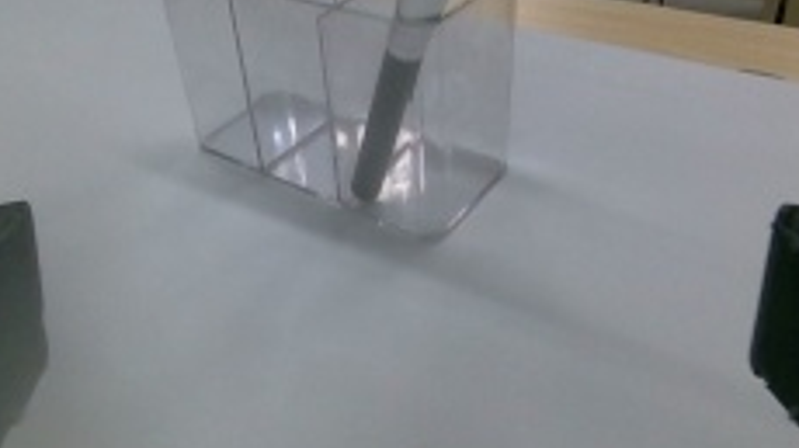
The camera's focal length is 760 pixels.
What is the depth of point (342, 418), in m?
0.215
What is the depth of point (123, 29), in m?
0.450
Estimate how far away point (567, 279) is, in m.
0.248
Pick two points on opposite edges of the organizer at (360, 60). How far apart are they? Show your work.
True span ~ 13.0 cm
Opposite edges: (176, 46), (508, 72)
Span in the image = sqrt((508 - 176)**2 + (72 - 46)**2) = 333 px
